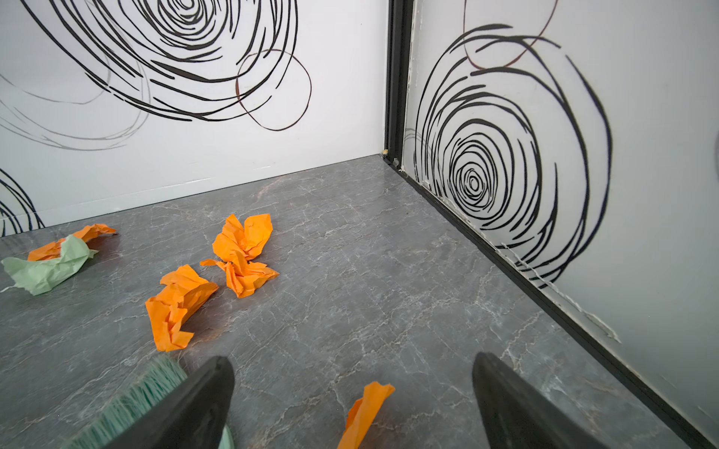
Does moving the orange scrap located at 91,232 to the image centre require decreasing its x-coordinate?
Answer: No.
Suppose the image is a map with north at the top. Is the teal brush located at 166,375 north of the orange scrap located at 91,232?
Answer: No.
Which direction should the teal brush located at 166,375 be pushed, away from the camera or toward the camera, so it ends up the same distance from the lens as the orange scrap located at 91,232?
Answer: Away from the camera.
To slide the teal brush located at 166,375 toward the centre of the photo, which side of it should you push on, left or right?
Answer: Left.
To move the teal brush located at 166,375 off the picture by the shortest route, should it be slid right or left?
Answer: Left.
